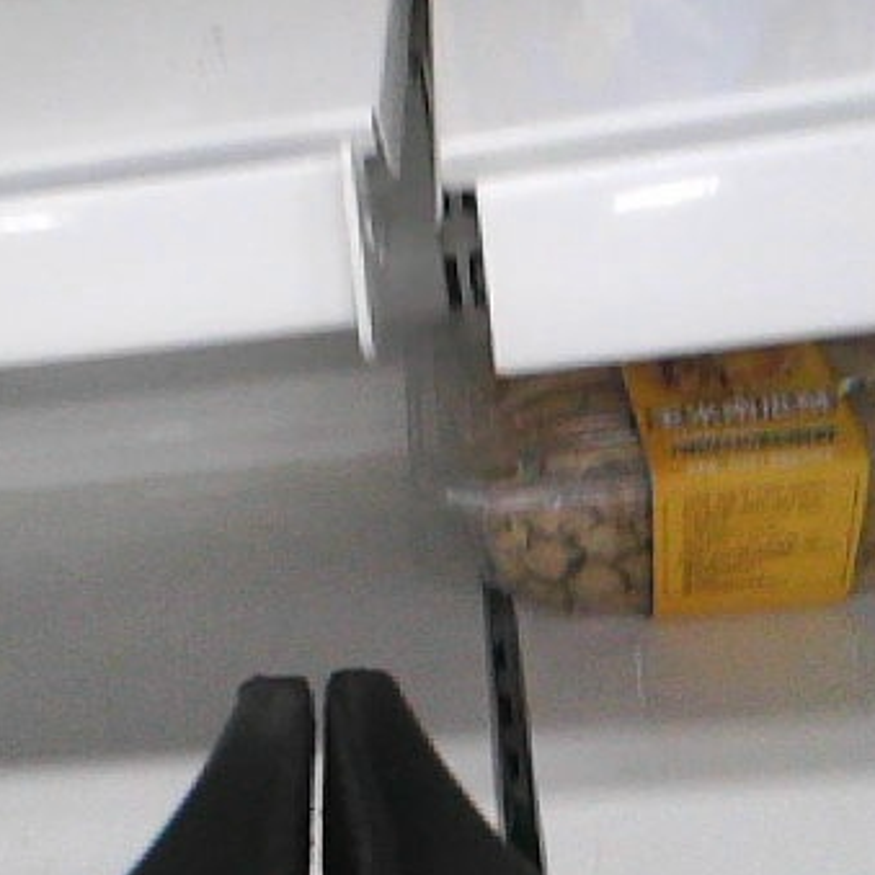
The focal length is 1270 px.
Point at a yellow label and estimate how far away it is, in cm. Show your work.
Position in the image: (754, 445)
Endpoints: (653, 491), (869, 467)
Size in pixels = sqrt((869 - 653)^2 + (491 - 467)^2) = 217 px
Physical size: about 7.2 cm
Distance = focal length * physical size / size in pixels = 1270 * 7.2 / 217 = 42.1 cm
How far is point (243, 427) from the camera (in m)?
0.662
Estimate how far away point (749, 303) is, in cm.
17.9
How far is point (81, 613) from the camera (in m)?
0.599
